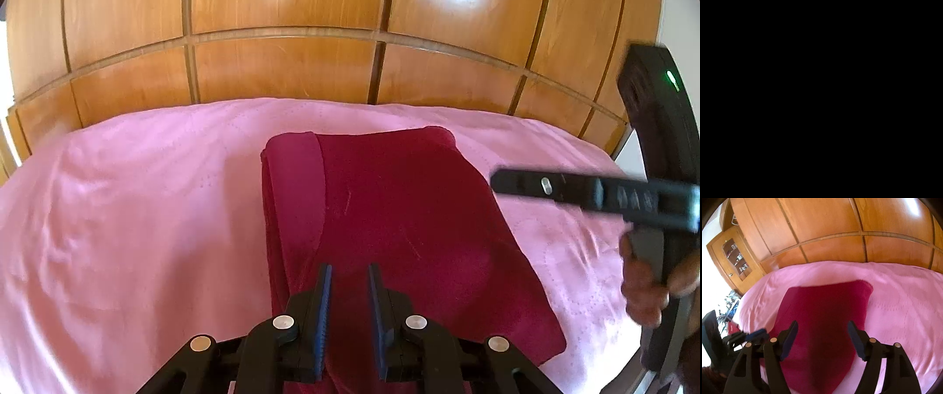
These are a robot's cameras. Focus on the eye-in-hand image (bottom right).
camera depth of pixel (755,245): 68.1 cm
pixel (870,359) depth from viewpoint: 5.1 cm
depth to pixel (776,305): 38.6 cm
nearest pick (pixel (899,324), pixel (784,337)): pixel (784,337)
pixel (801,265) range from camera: 57.8 cm
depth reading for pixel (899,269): 28.3 cm
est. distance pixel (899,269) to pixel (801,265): 56.1 cm
